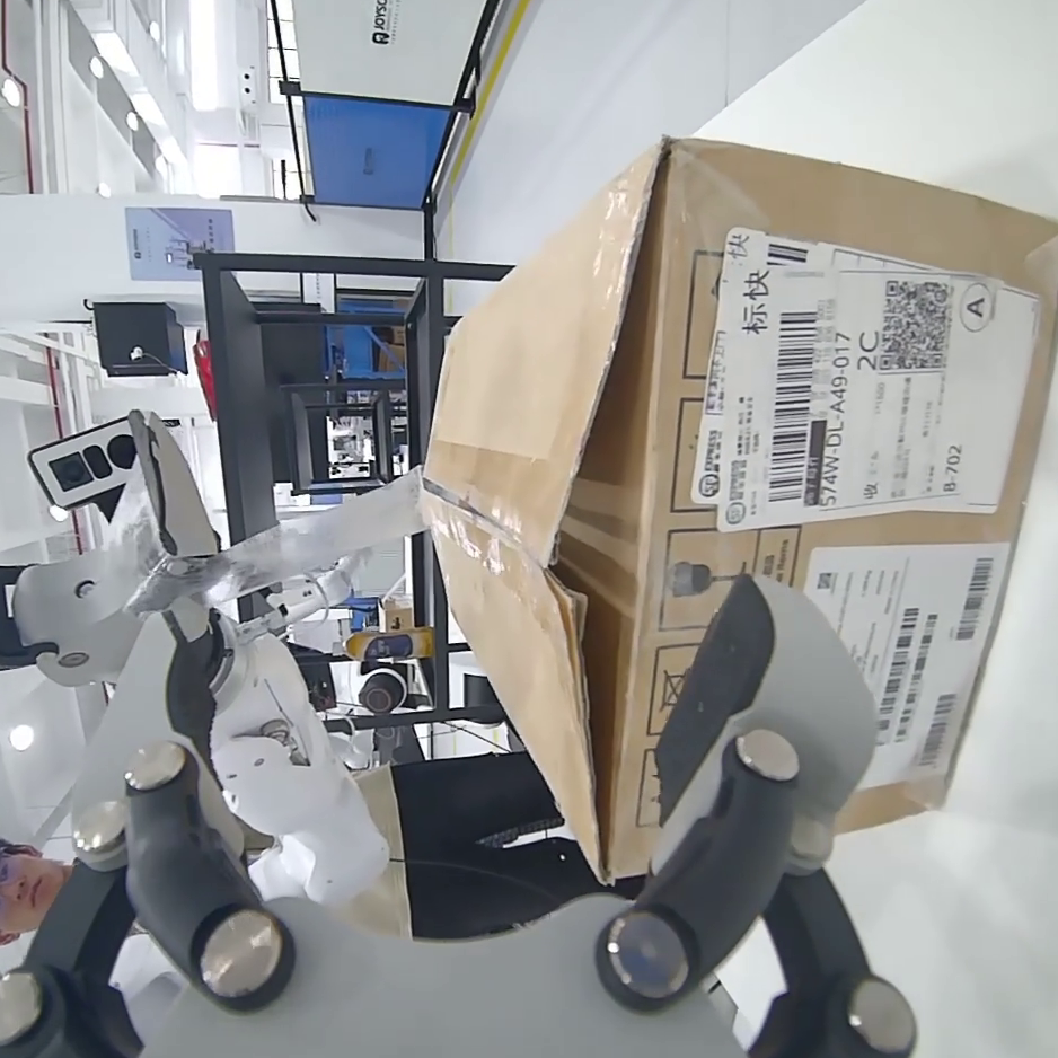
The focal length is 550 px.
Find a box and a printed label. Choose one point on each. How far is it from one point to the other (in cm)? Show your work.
Box: pixel (735, 370), depth ≈ 15.1 cm
Printed label: pixel (865, 382), depth ≈ 16.1 cm
Offset in the image plane ≈ 4.6 cm
Depth offset = 16.1 − 15.1 = 1.0 cm
Total distance = √(offset in the image plane² + depth offset²) = √(4.6² + 1.0²) = 4.7 cm
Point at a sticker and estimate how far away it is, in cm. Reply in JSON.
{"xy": [910, 614], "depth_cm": 19.2}
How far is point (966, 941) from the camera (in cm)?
22.9
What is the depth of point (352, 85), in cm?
274.7
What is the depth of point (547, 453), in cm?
18.1
